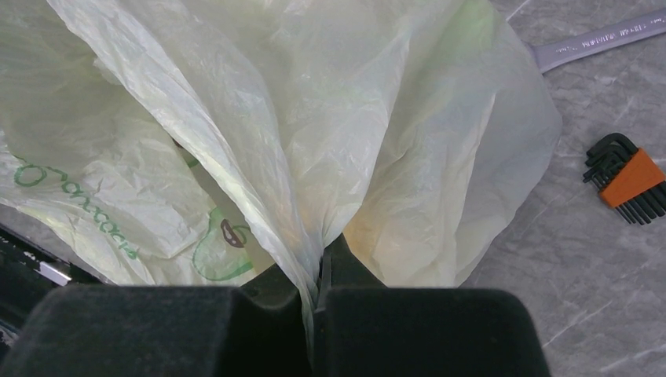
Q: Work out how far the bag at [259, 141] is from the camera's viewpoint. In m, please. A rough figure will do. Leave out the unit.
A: 0.12
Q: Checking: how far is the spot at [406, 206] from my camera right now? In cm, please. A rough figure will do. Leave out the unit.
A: 17
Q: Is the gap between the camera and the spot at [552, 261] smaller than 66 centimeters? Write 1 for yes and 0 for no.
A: 1
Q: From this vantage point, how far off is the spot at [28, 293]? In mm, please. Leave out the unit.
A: 289
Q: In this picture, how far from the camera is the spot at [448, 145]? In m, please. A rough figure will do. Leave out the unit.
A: 0.18
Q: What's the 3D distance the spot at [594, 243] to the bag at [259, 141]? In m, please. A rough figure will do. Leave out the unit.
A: 0.29
